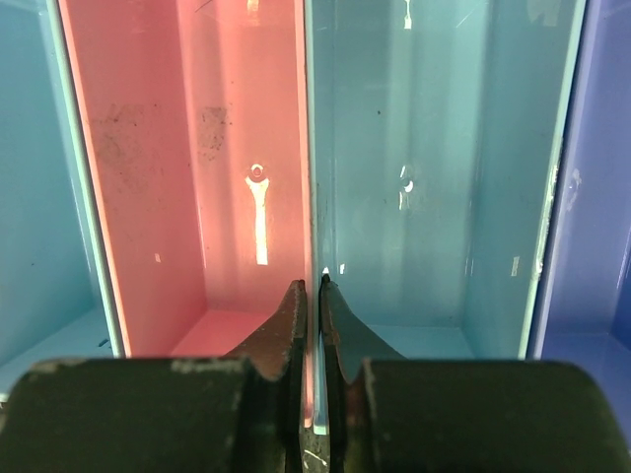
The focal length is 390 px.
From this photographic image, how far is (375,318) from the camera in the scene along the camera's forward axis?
211 mm

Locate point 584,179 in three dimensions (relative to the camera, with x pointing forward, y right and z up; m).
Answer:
(0.179, 0.124, 0.028)

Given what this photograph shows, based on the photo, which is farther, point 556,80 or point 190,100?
point 190,100

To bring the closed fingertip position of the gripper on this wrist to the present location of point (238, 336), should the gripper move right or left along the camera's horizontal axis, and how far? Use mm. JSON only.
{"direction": "left", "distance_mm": 39}

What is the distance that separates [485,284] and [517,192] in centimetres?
4.9

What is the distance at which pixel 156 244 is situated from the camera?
16.2cm

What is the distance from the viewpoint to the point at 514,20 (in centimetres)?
14.7

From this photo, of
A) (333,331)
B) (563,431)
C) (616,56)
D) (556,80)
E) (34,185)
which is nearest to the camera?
(563,431)

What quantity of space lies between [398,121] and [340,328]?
11.8cm

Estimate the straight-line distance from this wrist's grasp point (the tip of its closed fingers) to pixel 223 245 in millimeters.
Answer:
72

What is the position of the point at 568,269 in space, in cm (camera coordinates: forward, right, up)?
(19.2, 12.5, -1.4)

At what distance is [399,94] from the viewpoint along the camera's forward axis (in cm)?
17.7

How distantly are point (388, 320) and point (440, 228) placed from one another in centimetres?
5.8

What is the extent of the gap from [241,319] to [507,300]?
12.8 centimetres

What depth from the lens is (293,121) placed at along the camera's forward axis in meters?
0.18

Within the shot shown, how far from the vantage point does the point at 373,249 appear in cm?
20.0

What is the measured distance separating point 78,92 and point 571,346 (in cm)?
23.9

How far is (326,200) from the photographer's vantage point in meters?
0.19

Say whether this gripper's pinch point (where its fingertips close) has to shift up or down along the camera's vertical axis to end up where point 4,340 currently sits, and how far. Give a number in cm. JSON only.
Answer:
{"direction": "down", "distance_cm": 2.6}

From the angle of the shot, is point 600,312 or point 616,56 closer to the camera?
point 616,56

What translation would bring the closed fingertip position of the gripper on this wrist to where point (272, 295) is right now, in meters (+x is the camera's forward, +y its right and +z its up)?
(0.055, -0.023, -0.009)

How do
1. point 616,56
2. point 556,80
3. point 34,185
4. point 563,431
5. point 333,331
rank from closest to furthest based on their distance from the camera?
point 563,431 < point 333,331 < point 556,80 < point 616,56 < point 34,185

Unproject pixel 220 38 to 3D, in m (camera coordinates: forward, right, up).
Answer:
(0.172, -0.044, 0.091)

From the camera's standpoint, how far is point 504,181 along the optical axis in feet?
0.51

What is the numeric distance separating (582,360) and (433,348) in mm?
71

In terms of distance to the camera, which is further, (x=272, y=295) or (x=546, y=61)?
(x=272, y=295)

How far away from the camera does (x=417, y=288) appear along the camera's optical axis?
0.664 ft
